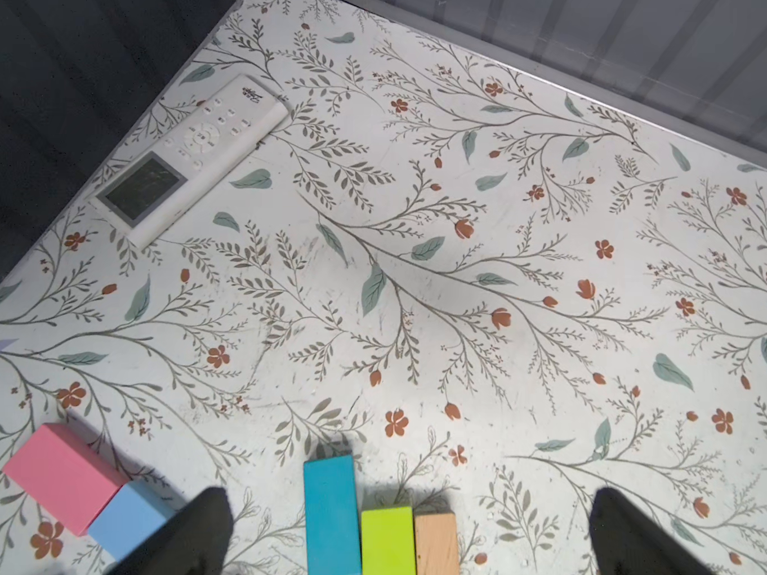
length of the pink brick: 5.9 cm.
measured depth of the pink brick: 21.4 cm.
